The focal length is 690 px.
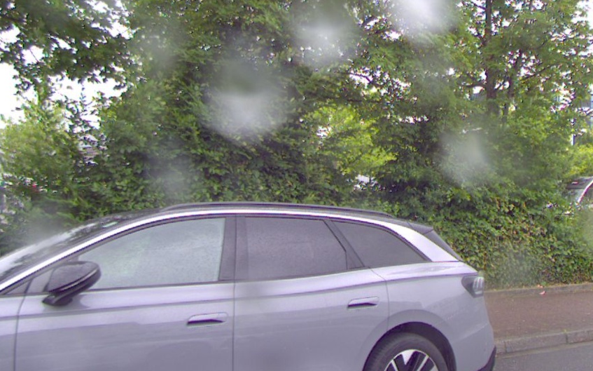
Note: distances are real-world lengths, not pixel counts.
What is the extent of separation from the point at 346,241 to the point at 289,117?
20.2 feet

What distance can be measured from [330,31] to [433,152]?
2.96 meters

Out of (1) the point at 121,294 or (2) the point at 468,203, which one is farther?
(2) the point at 468,203

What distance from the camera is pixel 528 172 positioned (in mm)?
12140

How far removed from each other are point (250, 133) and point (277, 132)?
1.17ft

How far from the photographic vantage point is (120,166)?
8126 mm

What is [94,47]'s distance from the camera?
9.51 m

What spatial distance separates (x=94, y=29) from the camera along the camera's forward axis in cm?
984

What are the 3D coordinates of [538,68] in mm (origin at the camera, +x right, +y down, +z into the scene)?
(5116, -2368, 14453)

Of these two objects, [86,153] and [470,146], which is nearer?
[86,153]

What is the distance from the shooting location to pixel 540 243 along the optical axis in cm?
1137

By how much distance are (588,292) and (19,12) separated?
33.2ft

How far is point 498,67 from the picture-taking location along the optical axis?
13.0 meters

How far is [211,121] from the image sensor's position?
8.73 m

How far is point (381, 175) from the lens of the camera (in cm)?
1174

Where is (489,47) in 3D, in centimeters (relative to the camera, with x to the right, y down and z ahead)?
(369, -253, 1312)

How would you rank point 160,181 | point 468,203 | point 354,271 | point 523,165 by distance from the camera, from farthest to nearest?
1. point 523,165
2. point 468,203
3. point 160,181
4. point 354,271

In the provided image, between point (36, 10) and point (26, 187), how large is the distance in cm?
239

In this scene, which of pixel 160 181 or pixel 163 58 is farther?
pixel 163 58

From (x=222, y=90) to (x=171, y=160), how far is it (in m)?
1.06

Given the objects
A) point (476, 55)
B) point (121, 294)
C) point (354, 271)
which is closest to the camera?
point (354, 271)

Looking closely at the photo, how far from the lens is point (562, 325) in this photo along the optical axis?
26.9 feet

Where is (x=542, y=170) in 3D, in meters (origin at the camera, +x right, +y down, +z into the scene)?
(4.46, -0.25, 12.42)
